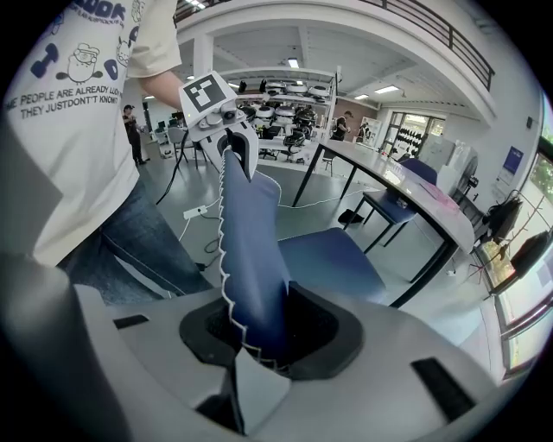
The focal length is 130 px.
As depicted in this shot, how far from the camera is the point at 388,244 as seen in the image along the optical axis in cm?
114.2

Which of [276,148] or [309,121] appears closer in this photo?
[309,121]

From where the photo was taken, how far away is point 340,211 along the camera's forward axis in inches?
58.86

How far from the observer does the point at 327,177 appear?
2.23 meters

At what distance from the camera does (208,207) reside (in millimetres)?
1376

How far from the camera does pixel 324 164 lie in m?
3.34

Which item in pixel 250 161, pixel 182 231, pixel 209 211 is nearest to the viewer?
pixel 250 161

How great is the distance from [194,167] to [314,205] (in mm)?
2299

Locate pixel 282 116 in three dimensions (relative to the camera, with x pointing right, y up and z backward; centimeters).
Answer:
(9.9, 159.7, -173.5)

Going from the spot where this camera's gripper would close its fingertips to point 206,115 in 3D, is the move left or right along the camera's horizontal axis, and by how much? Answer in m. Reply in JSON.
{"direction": "left", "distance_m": 0.116}

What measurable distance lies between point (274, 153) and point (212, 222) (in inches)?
124.80

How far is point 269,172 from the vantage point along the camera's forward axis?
2.19 metres

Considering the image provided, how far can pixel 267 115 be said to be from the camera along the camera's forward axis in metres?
1.81

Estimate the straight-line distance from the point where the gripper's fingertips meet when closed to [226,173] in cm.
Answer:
16.5

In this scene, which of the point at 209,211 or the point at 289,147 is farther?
the point at 289,147

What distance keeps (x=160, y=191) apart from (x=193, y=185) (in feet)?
1.92

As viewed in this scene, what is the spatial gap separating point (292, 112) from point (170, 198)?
2.19 meters

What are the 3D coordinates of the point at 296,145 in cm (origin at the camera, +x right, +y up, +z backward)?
(36.1, 130.4, -214.8)

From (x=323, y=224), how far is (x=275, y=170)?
140.8cm

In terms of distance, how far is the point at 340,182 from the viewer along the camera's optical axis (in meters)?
2.13

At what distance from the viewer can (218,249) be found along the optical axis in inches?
40.75

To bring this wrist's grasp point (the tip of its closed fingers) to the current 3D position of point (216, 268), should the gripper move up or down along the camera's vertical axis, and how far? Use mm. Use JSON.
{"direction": "down", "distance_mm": 333}

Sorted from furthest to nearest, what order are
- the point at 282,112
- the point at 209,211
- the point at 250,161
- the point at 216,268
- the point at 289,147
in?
the point at 289,147
the point at 282,112
the point at 209,211
the point at 216,268
the point at 250,161

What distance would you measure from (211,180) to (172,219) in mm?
883

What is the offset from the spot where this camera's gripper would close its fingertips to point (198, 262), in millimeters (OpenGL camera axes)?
(-612, -301, -808)

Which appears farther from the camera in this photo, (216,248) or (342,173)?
(342,173)

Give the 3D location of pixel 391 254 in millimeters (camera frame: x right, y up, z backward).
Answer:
(1173, -368, -1051)
